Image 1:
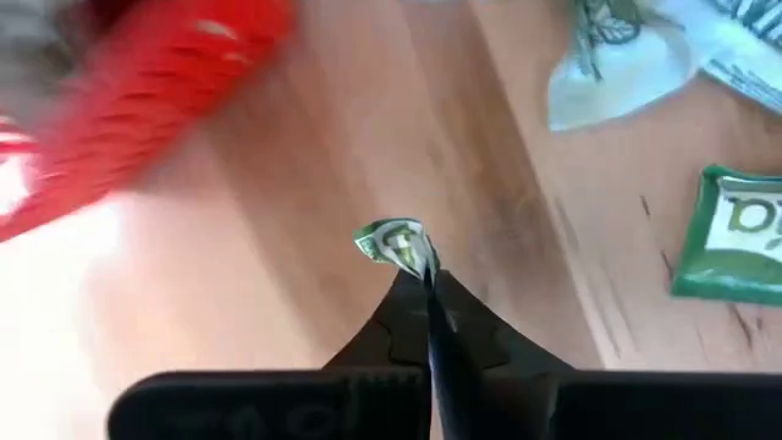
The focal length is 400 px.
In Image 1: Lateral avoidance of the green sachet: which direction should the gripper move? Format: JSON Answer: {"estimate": "left"}
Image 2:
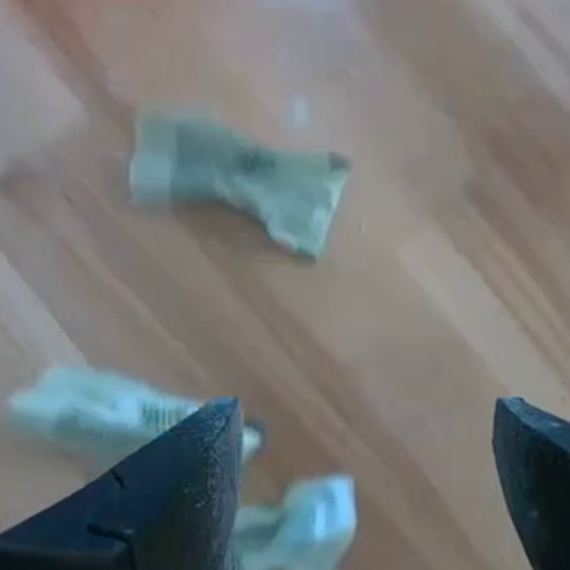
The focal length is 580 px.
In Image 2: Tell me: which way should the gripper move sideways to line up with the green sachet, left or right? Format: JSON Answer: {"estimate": "left"}
